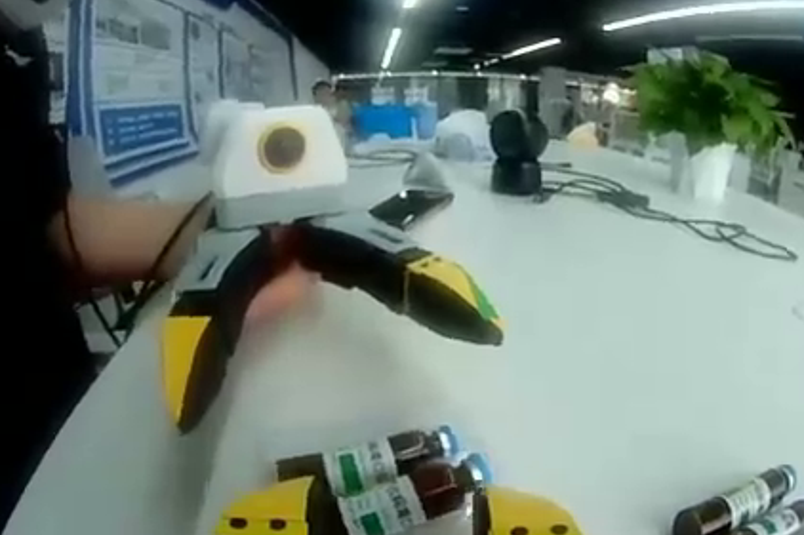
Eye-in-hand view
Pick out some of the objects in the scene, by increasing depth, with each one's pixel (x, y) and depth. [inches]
1. small brown glass vial: [347, 471]; 5.2 in
2. black smartphone: [402, 210]; 19.4 in
3. green potted plant: [711, 111]; 21.2 in

